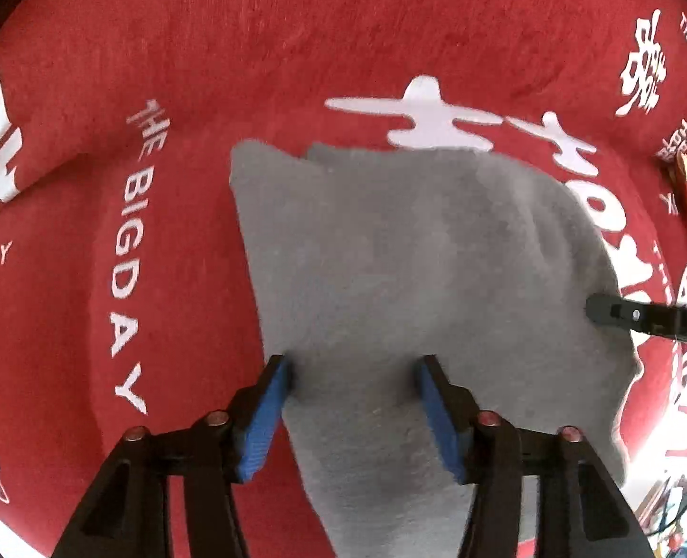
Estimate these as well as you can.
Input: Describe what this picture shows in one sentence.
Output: A black gripper with blue pads is at a piece of grey fabric lying on a red surface printed with white lettering, while another dark tool reaches in from the right.
Input: From the camera's viewpoint, is pixel (505,79) closer in than the grey cloth at (398,256)? Write 1 for yes and 0 for no.
Output: 0
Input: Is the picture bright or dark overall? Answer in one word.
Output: Bright
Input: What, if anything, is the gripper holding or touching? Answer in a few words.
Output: A grey cloth
Input: Determine whether pixel (541,195) or pixel (169,162) is closer to the camera. Use a full sentence.
Output: Looking at pixel (541,195) and pixel (169,162), the camera sits closer to pixel (541,195).
